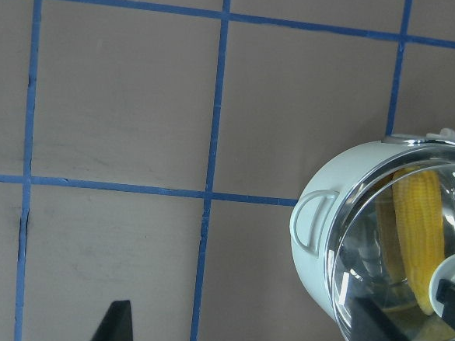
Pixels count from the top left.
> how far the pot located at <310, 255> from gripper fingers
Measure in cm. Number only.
25
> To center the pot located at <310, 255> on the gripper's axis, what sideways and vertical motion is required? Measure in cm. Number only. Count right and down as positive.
[10, 5]
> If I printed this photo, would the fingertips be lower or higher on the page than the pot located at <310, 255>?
lower
